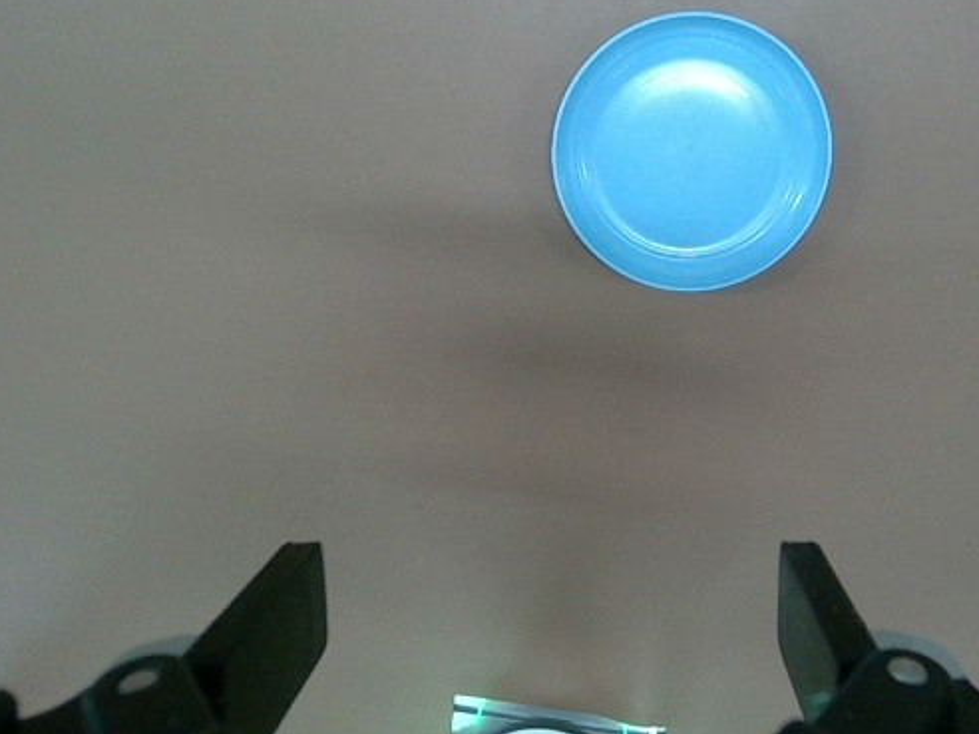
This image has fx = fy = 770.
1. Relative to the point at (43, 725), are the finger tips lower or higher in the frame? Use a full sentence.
The finger tips are higher in the frame.
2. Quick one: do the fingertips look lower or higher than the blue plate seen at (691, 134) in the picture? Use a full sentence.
The fingertips are lower in the picture.
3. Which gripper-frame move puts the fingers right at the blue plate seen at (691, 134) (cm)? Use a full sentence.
In the end effector's own frame, reaching the blue plate takes a move of 7.4 cm to the right, 12.3 cm up and 40.8 cm forward.
